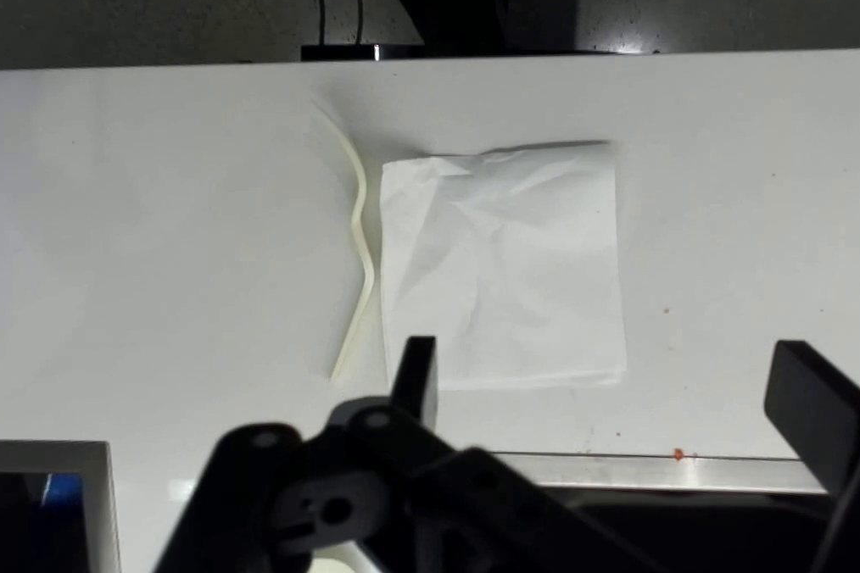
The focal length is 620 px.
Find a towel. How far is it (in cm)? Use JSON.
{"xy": [499, 270], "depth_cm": 31.9}
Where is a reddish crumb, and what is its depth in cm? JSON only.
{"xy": [678, 454], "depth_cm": 32.4}
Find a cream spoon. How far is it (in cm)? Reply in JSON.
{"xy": [357, 218], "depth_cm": 30.9}
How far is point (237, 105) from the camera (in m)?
0.32
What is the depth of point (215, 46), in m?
1.13
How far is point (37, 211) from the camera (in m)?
0.33
